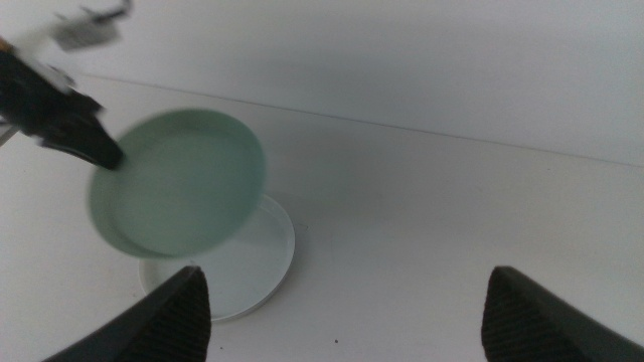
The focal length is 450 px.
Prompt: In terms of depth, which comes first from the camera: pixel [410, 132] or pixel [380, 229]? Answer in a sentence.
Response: When pixel [410, 132] and pixel [380, 229] are compared by distance to the camera, the closer is pixel [380, 229].

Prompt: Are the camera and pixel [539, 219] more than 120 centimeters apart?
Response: No

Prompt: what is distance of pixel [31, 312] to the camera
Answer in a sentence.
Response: From the look of it, pixel [31, 312] is 53.3 centimeters from the camera.

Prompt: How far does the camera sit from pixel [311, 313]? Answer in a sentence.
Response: Relative to the camera, pixel [311, 313] sits at a depth of 51.0 centimeters.

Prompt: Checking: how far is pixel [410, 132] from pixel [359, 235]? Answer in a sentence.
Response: The 3D distance between pixel [410, 132] and pixel [359, 235] comes to 20.0 centimeters.

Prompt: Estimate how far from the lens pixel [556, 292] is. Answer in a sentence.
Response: Seen from the camera, pixel [556, 292] lies at a depth of 50.5 centimeters.

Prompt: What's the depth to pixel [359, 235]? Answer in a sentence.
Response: Pixel [359, 235] appears at a camera distance of 57.3 centimeters.

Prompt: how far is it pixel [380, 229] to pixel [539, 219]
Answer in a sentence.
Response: The distance from pixel [380, 229] to pixel [539, 219] is 19.7 centimeters.

